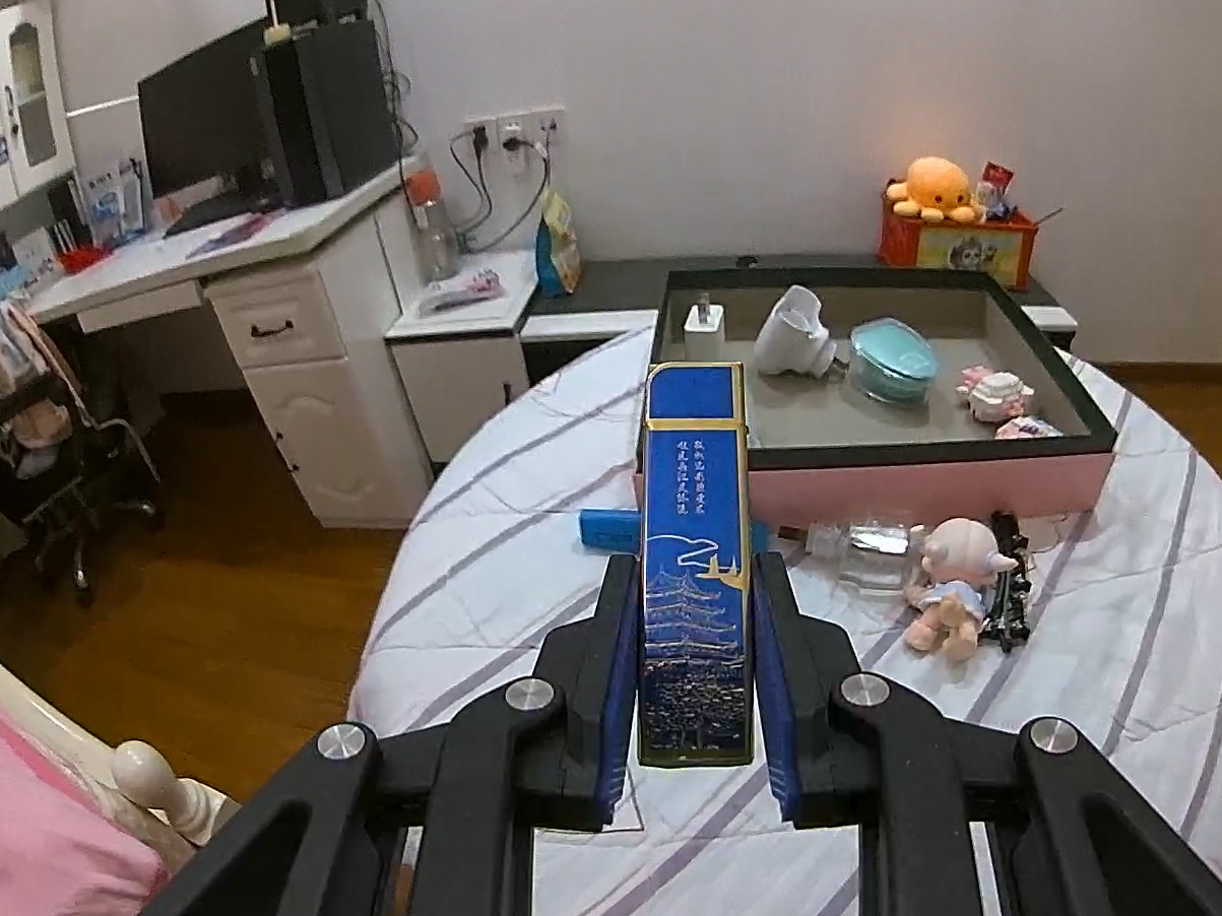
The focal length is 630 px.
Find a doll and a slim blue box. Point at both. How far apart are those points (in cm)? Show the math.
Doll: at (965, 561), depth ≈ 28.3 cm
Slim blue box: at (694, 506), depth ≈ 11.6 cm
Offset across the image ≈ 14.8 cm
Depth offset = 28.3 - 11.6 = 16.7 cm
Straight-line distance = √(offset across the image² + depth offset²) = √(14.8² + 16.7²) = 22.3 cm
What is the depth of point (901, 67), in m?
1.210
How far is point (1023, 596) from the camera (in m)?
0.289
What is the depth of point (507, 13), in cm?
115.7
